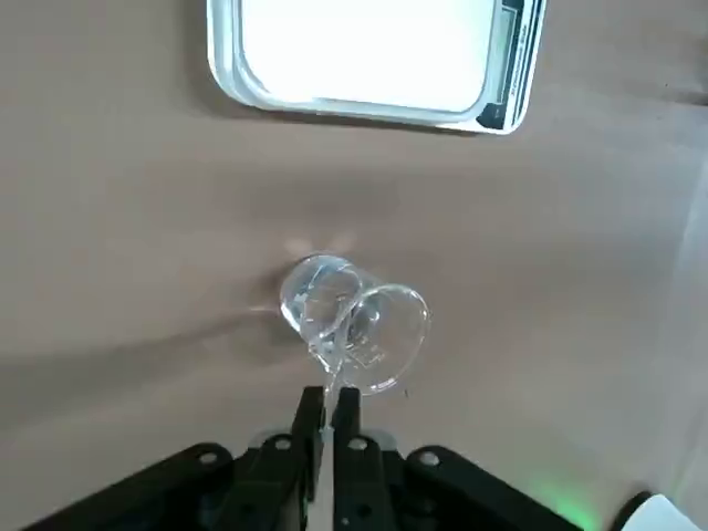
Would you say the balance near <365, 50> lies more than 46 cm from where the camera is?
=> nope
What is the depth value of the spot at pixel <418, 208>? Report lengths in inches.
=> approximately 11.2 in
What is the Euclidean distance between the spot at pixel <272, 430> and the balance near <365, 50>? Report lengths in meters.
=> approximately 0.229 m
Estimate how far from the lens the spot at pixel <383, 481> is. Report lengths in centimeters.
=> approximately 8.9 cm
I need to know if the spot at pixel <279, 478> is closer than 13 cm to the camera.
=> yep
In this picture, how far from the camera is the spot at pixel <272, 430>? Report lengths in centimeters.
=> approximately 27.8 cm
